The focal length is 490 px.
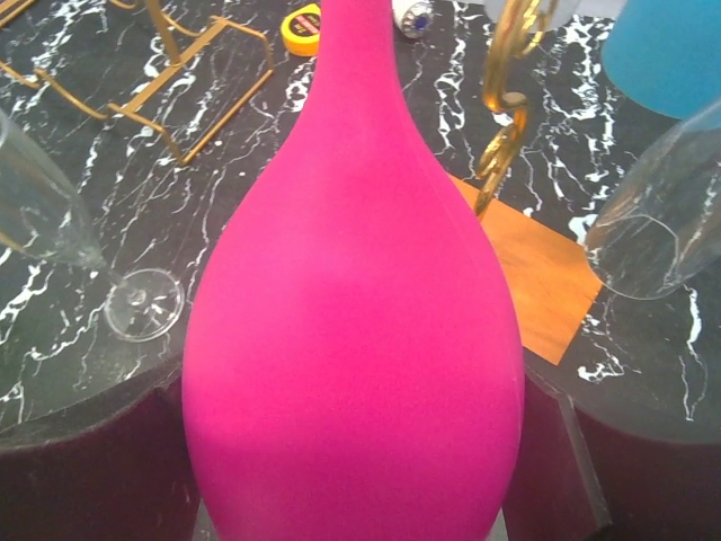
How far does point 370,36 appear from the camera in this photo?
0.230 ft

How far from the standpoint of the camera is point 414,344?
72mm

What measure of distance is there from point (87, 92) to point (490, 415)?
60.0 centimetres

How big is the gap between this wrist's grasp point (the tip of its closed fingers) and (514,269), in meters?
0.282

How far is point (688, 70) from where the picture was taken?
0.775 ft

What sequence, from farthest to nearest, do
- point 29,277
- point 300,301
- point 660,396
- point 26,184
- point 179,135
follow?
point 179,135 → point 29,277 → point 660,396 → point 26,184 → point 300,301

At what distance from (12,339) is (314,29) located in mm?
425

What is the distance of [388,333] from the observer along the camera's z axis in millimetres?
71

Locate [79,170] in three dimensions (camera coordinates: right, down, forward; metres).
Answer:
(-0.282, -0.100, 0.490)

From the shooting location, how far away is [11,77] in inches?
21.75

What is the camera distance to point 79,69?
0.553 meters

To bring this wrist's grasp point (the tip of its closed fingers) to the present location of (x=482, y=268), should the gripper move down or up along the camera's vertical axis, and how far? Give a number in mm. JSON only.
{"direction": "up", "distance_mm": 21}

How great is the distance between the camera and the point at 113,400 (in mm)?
85

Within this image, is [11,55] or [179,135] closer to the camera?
[179,135]

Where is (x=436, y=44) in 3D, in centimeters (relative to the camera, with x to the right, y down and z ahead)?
(8.5, -25.2, 54.5)

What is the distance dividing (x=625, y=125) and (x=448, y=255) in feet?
1.645

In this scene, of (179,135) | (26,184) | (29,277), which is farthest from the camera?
(179,135)

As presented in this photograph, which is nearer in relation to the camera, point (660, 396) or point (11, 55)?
point (660, 396)

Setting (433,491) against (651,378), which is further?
(651,378)

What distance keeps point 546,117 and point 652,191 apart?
12.38 inches

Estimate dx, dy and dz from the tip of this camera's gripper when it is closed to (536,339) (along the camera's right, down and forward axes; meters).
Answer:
(0.137, 0.033, 0.225)

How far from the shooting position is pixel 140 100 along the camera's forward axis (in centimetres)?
45.9

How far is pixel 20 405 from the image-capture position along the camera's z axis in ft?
1.273

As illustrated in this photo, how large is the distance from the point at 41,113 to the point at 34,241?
334 millimetres

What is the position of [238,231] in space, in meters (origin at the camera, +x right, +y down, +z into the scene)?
(-0.020, -0.006, 0.080)

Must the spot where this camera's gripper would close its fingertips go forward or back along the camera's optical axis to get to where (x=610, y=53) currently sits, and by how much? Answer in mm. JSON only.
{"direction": "forward", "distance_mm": 119}
